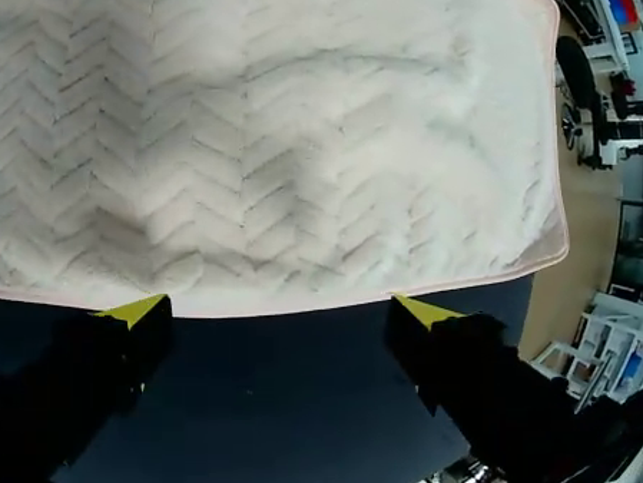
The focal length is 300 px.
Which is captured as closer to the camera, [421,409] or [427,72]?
[427,72]

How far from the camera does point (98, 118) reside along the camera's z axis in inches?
4.37

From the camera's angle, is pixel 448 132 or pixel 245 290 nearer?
pixel 245 290

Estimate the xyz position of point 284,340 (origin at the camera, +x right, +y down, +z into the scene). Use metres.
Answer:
(-0.021, 0.061, 0.178)

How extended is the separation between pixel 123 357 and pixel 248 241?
0.317 feet

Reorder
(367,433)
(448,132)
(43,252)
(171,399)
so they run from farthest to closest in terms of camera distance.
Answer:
(367,433)
(448,132)
(171,399)
(43,252)

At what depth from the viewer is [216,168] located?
141 mm

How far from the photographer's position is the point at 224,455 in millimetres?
183

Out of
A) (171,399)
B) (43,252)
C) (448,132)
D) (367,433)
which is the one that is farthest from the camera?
(367,433)

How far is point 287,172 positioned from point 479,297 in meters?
0.203

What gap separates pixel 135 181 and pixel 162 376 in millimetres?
119

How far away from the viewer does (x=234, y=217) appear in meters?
0.150

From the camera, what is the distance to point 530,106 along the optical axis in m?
0.230

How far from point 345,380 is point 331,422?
0.044 meters

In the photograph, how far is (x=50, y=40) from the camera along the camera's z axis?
0.086 m

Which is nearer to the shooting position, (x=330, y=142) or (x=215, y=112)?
(x=215, y=112)

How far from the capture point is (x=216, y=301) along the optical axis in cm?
15.2

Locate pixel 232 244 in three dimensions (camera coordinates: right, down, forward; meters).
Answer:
(-0.046, 0.002, 0.151)

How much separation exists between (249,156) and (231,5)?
0.090m

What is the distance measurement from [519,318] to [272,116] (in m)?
0.331

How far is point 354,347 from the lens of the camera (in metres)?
0.199

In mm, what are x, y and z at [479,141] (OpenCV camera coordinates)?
(128, -74, 207)

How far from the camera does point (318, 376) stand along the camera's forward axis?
0.636 feet
